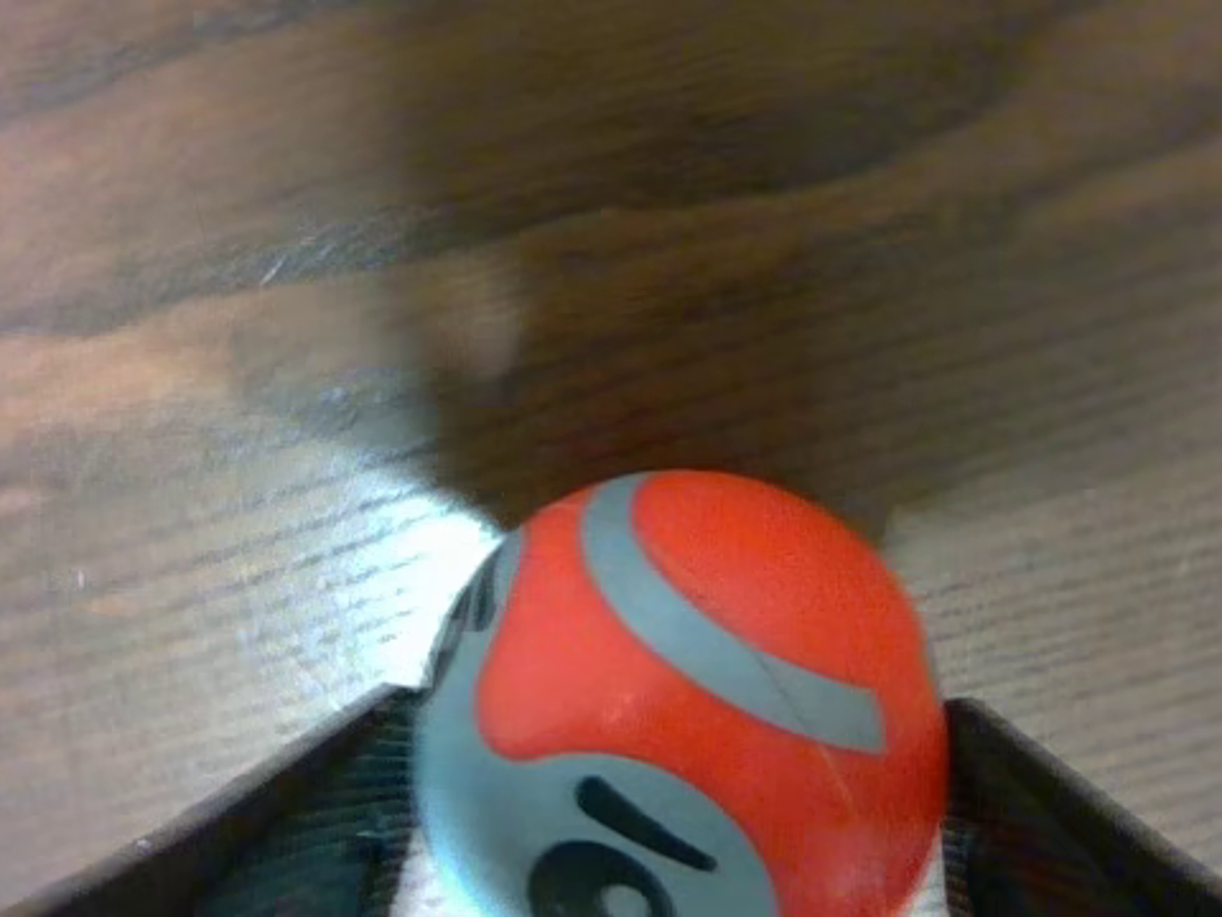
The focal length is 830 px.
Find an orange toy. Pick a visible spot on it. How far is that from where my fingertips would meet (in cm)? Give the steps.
Where the fingertips would meet: at (672, 758), depth ≈ 9.5 cm
Orange toy: at (686, 739), depth ≈ 7.5 cm
Ahead = object depth − fingertip depth = 7.5 − 9.5 = -2.0 cm
Right of the fingertips ≈ 0.1 cm
Down from the fingertips ≈ -0.9 cm
Distance = √(ahead² + right² + down²) = √((-2.0)² + 0.1² + (-0.9)²) = 2.2 cm
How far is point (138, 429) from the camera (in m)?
0.114
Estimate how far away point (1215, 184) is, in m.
0.106
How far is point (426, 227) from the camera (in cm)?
10.6
